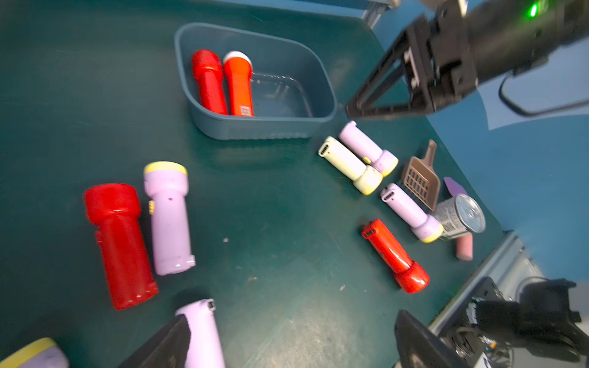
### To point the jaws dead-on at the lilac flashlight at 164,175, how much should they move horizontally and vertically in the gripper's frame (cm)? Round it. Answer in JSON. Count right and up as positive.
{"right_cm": -14, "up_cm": 0}

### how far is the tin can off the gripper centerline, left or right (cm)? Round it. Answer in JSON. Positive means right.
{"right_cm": 30}

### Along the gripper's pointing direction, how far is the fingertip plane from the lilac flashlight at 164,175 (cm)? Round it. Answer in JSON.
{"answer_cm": 15}

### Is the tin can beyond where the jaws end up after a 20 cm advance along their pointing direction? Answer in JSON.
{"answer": true}

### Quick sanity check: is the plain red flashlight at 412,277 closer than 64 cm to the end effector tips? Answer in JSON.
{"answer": true}

